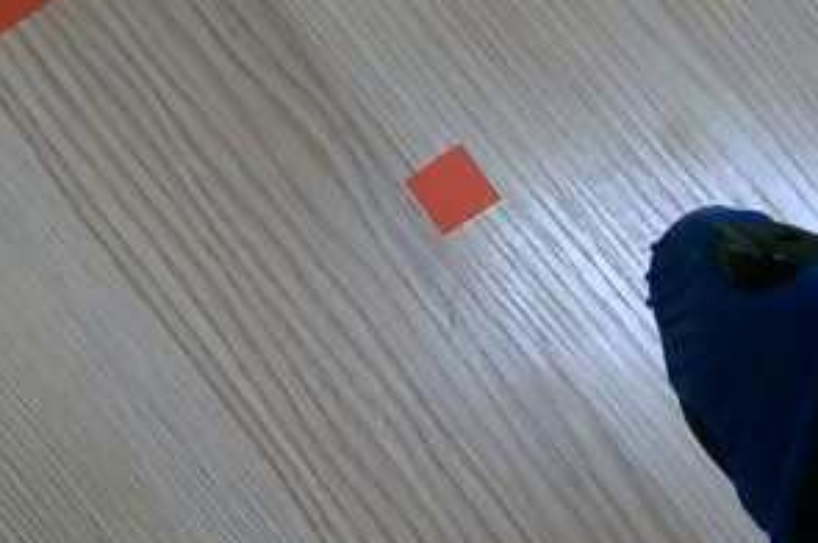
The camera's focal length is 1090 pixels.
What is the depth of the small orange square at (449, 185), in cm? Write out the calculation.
Actual span ≈ 1.9 cm
Edge pixels: (431, 160), (472, 217)
Span in pixels = sqrt((472 - 431)^2 + (217 - 160)^2) = 70 px
Distance from the camera = focal length * actual span / span in pixels = 1090 * 1.9 / 70 = 29.6 cm
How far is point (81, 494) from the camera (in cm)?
27.5
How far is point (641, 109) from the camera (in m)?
0.318
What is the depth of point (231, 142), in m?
0.299
